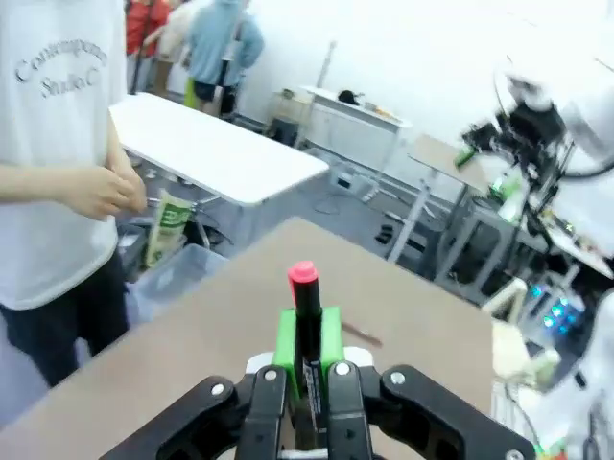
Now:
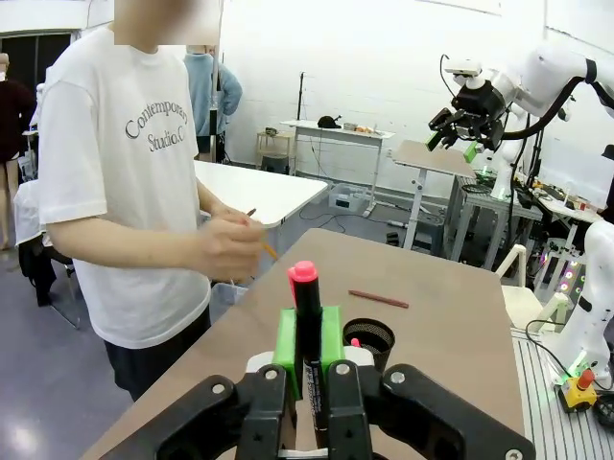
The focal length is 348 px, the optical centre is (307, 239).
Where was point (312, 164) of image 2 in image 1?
[322, 136]
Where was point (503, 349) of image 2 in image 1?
hidden
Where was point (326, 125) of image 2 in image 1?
[345, 99]
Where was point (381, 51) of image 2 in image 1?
[419, 37]
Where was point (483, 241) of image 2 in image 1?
[478, 256]
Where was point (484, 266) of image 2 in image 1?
[474, 285]
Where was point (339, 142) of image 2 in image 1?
[355, 119]
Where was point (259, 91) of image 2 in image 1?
[284, 51]
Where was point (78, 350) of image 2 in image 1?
hidden
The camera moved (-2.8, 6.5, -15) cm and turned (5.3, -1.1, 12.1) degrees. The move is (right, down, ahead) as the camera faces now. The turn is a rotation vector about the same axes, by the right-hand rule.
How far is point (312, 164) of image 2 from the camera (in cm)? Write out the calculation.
Match in image 1: (322, 136)
Lens distortion: small
Corrected for the turn = (322, 136) rotated by (-5.3, 1.1, -12.1) degrees = (310, 168)
Parallax in y = 168 − 164 = 4 px, too small to triangulate
Estimated depth ≈ 452.2 cm
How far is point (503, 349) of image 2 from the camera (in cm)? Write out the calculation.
Match in image 1: hidden, so can't triangulate
Estimated depth ≈ 63.6 cm
